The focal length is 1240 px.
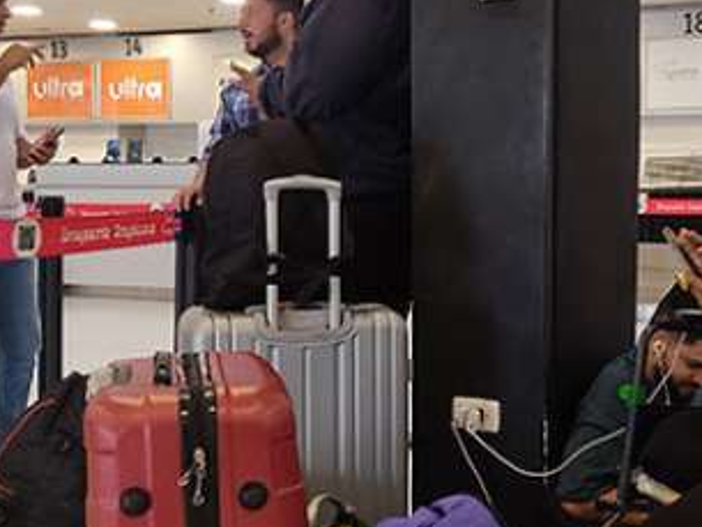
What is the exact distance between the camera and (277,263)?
7.94ft

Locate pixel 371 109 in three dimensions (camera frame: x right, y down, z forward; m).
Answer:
(0.05, -0.34, 2.76)

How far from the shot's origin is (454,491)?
8.64 feet

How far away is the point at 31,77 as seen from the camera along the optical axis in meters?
12.6

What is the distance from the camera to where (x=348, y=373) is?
96.3 inches

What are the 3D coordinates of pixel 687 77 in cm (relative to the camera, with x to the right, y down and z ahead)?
(272, -151, 984)

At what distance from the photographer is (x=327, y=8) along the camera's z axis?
269 centimetres

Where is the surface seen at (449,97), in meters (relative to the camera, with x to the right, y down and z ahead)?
(0.21, -0.35, 2.61)

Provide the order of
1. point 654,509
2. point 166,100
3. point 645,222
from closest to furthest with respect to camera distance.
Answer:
point 654,509 → point 645,222 → point 166,100

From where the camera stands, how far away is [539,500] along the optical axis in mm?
2546

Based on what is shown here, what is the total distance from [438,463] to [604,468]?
1.30ft

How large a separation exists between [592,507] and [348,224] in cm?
80

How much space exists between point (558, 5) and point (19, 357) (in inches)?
72.6

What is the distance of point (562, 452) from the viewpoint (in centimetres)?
254

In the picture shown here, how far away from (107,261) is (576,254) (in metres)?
7.88

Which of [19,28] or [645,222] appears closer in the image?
[645,222]

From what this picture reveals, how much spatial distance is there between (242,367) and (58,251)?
182 centimetres

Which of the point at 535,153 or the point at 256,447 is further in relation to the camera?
the point at 535,153

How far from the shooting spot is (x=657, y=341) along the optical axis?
246cm

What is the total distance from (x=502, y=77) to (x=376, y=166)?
376 mm

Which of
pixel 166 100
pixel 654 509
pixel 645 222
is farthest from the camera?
pixel 166 100

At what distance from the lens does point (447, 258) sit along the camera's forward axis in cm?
262

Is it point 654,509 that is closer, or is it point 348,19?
point 654,509
